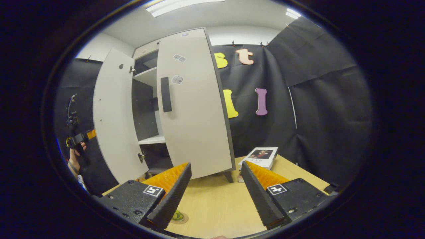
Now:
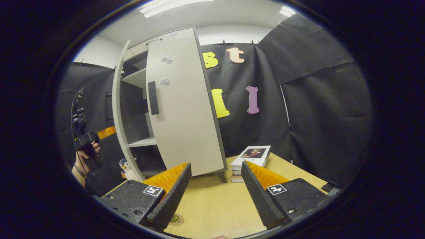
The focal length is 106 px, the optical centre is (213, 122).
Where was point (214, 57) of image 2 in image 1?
[224, 58]
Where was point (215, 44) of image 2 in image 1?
[225, 45]
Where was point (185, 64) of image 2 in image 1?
[197, 64]
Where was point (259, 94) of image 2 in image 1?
[268, 96]
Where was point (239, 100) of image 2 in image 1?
[248, 101]
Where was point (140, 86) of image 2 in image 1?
[151, 84]
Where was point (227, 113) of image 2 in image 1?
[236, 114]
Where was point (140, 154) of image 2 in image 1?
[148, 152]
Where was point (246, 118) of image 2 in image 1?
[254, 119]
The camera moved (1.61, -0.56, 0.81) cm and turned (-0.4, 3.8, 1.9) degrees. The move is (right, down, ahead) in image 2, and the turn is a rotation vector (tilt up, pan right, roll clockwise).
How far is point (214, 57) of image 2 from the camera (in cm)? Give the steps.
Same point in image 1: (224, 58)
Lens distortion: too large to triangulate
Depth ~ 87.3 cm
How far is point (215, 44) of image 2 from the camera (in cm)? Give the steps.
Same point in image 1: (225, 45)
Lens distortion: too large to triangulate
Depth ~ 90.1 cm
